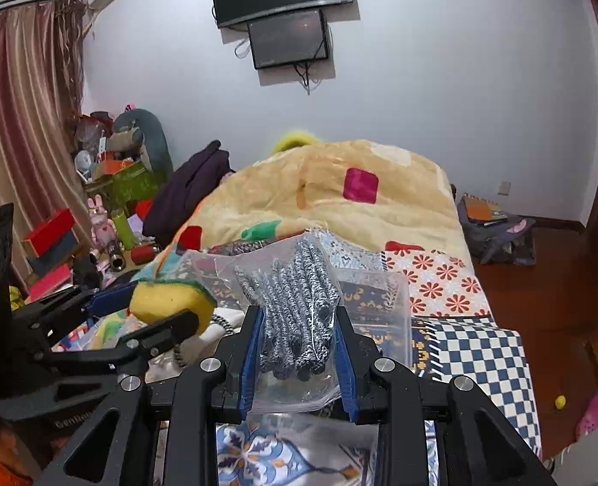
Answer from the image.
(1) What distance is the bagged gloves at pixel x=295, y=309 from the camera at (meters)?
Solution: Roughly 0.111 m from the viewpoint.
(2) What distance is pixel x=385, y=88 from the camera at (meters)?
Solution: Roughly 1.159 m from the viewpoint.
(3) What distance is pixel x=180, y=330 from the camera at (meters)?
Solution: Roughly 0.144 m from the viewpoint.
